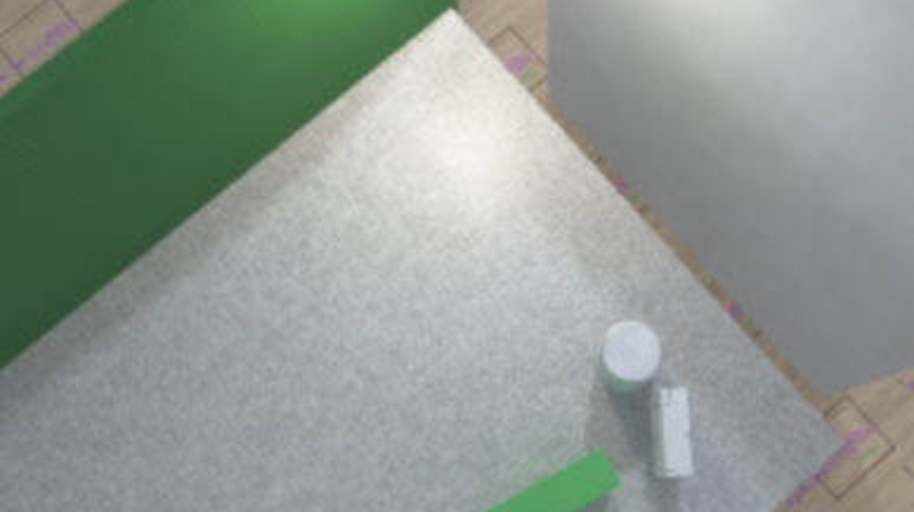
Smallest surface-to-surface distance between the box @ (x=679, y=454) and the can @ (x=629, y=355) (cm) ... 2
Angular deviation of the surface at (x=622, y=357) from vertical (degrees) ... 90
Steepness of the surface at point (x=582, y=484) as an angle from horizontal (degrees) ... 0
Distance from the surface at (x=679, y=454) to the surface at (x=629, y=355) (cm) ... 13
